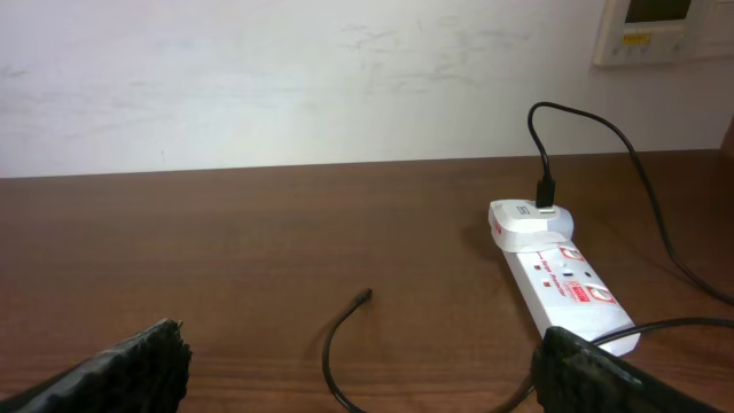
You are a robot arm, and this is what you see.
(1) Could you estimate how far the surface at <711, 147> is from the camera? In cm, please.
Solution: 60.6 centimetres.
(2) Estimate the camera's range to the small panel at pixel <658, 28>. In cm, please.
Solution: 50.5 centimetres.
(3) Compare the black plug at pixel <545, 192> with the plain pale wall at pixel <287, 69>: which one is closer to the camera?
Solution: The black plug.
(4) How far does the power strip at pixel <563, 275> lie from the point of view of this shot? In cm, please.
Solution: 32.2 centimetres.
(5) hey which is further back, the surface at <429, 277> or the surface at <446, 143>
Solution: The surface at <446, 143>.
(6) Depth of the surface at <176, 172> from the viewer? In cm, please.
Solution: 63.2 centimetres.
